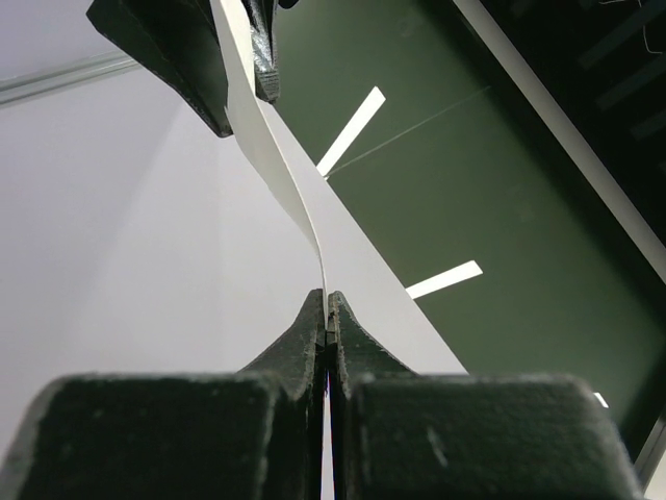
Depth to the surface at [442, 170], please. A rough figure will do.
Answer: The camera is 49 in from the surface at [442, 170].
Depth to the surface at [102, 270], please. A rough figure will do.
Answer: The camera is 28 in from the surface at [102, 270].
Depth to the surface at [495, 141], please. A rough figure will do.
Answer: The camera is 54 in from the surface at [495, 141].
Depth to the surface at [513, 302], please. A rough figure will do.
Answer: The camera is 47 in from the surface at [513, 302].
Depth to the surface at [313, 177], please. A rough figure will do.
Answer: The camera is 36 in from the surface at [313, 177].
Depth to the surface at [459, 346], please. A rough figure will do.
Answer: The camera is 43 in from the surface at [459, 346].
